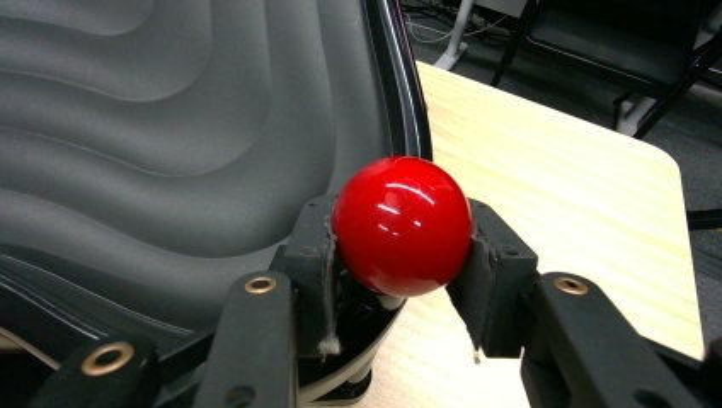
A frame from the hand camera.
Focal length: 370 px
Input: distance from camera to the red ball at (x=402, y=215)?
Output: about 8 centimetres
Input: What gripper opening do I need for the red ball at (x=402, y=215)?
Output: about 3 centimetres
